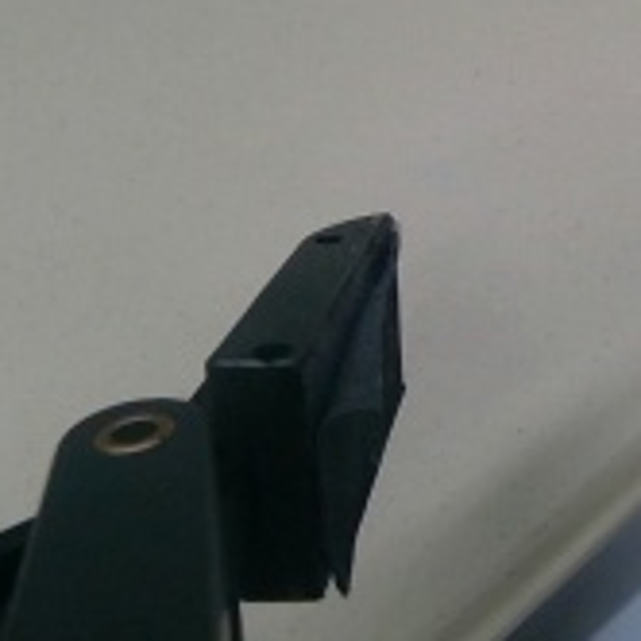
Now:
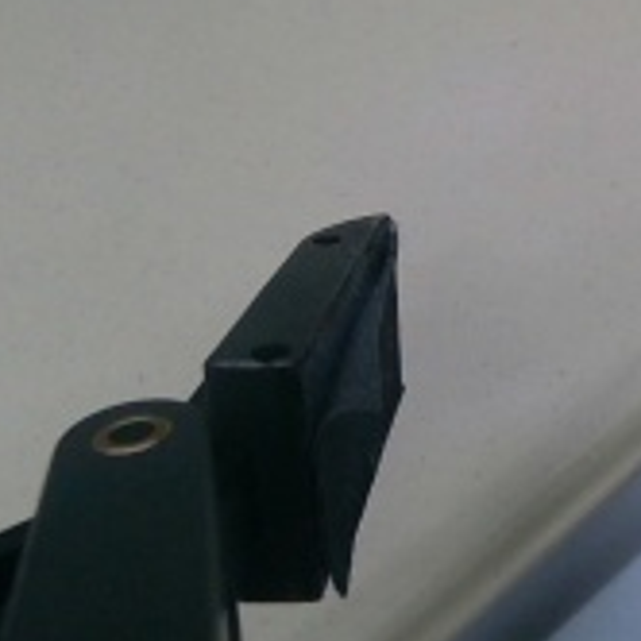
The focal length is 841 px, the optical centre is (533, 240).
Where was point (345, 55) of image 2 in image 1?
[324, 53]
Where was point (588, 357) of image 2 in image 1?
[566, 377]
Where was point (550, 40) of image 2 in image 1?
[537, 43]
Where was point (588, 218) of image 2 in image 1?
[571, 230]
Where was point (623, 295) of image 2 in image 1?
[605, 312]
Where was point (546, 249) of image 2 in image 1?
[526, 261]
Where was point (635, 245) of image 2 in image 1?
[619, 260]
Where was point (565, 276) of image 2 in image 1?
[545, 290]
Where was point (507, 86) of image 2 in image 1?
[492, 90]
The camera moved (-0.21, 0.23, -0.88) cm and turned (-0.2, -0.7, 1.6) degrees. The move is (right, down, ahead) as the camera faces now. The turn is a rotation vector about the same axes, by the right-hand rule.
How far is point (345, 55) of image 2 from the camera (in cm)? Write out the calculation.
In image 1: (324, 53)
Lens distortion: small
With the camera's turn undone = (324, 53) rotated by (0.2, 0.7, -1.6) degrees = (330, 56)
Shift in x = 330 − 345 = -15 px
Pixels from centre = 330 − 533 = -203 px
Depth = (focal length × move right − pixels from centre × move ahead) / shift = (841 × (-0.21) − (-203) × (-0.88)) / (-15) = (-176.61 − 178.64) / (-15) = -355.25 / (-15) = 23.7 cm
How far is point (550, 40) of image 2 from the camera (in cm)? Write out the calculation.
In image 1: (537, 43)
Lens distortion: small
With the camera's turn undone = (537, 43) rotated by (0.2, 0.7, -1.6) degrees = (542, 40)
Shift in x = 542 − 550 = -8 px, too small to triangulate
Depth ≈ 23.6 cm
